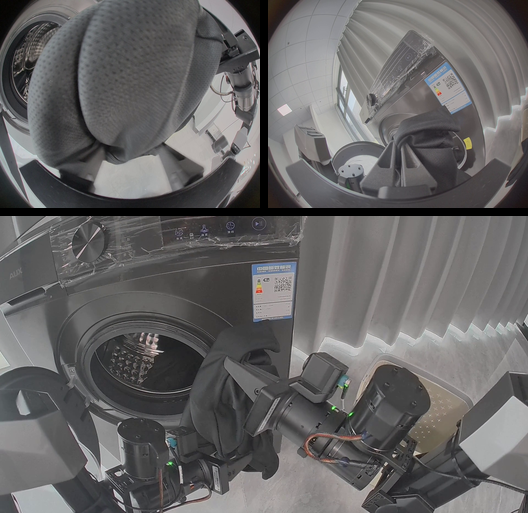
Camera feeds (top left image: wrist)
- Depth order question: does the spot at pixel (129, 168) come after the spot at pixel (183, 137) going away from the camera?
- No.
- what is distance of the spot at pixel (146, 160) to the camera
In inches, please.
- About 18.7 inches.
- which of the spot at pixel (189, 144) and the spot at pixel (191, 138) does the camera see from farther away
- The spot at pixel (191, 138).
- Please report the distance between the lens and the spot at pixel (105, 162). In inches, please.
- About 14.6 inches.
